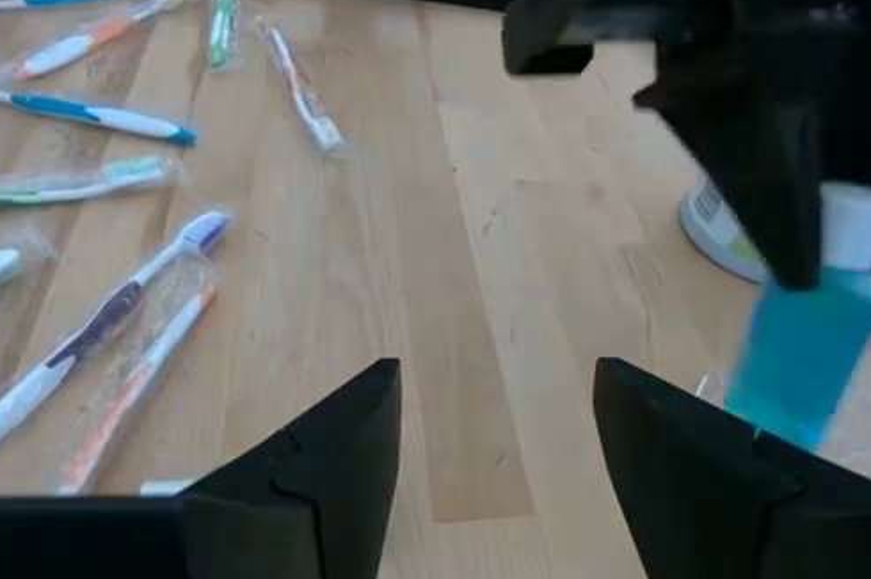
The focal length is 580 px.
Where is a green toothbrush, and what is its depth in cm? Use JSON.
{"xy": [228, 2], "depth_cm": 51.6}
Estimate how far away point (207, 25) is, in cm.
50.1
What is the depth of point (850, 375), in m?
0.182
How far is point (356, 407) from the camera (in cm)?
8.2
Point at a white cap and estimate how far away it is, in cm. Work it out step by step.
Location: (863, 208)
Edge pixels: (863, 187), (863, 269)
Size in pixels = 269 - 187 = 82 px
True size ≈ 2.5 cm
Distance = focal length * true size / size in pixels = 580 * 2.5 / 82 = 17.7 cm
